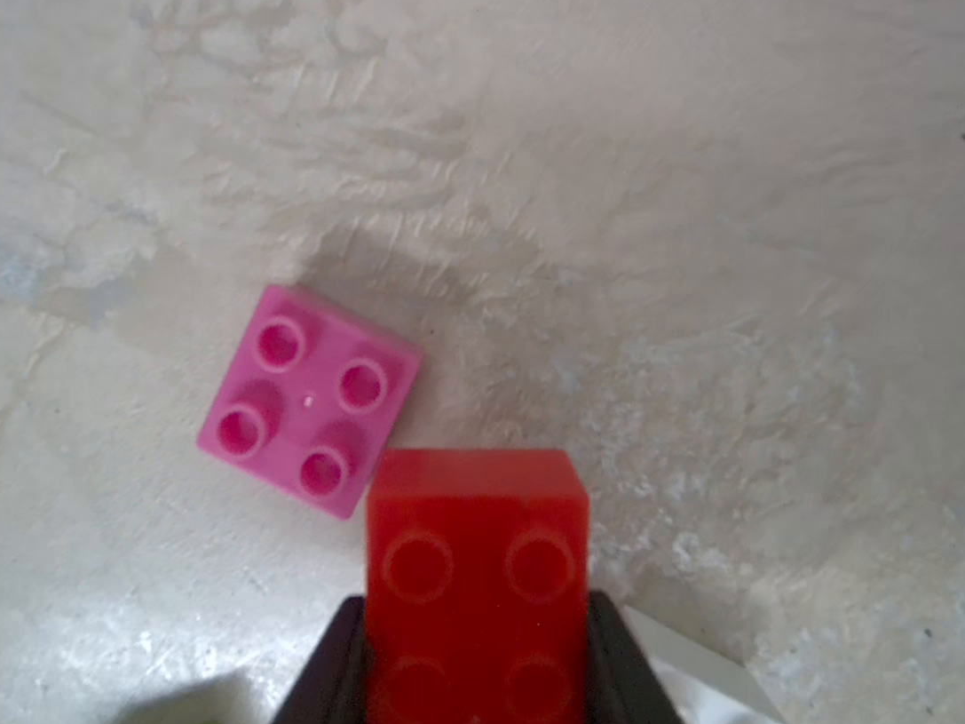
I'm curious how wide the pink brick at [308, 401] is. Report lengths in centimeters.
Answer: 3.2 centimeters.
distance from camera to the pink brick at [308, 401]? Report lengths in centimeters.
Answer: 11.2 centimeters.
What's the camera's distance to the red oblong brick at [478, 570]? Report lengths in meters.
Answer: 0.080 meters.
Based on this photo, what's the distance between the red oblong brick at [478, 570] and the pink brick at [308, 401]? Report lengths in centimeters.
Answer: 4.8 centimeters.
